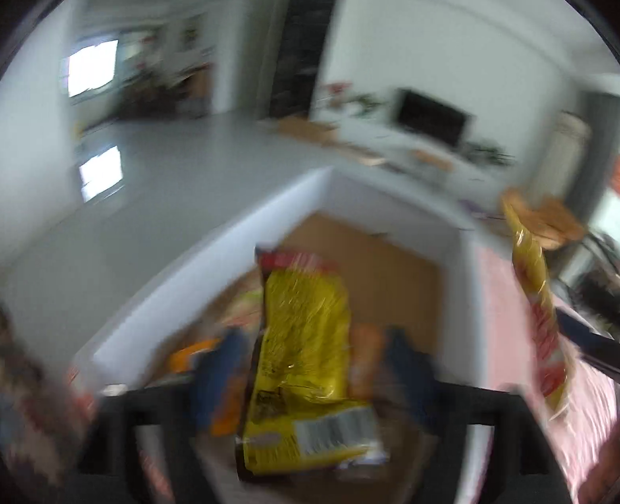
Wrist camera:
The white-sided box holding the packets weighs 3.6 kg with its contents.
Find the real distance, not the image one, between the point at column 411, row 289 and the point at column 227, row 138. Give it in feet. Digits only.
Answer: 9.0
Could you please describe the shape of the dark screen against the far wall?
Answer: Flat and rectangular
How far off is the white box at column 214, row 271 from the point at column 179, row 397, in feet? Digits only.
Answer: 0.7
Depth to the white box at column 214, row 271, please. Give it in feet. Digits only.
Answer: 0.9
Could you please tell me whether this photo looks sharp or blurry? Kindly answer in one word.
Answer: Blurry
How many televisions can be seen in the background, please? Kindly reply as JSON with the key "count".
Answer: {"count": 1}
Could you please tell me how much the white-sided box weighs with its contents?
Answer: 3.6 kg
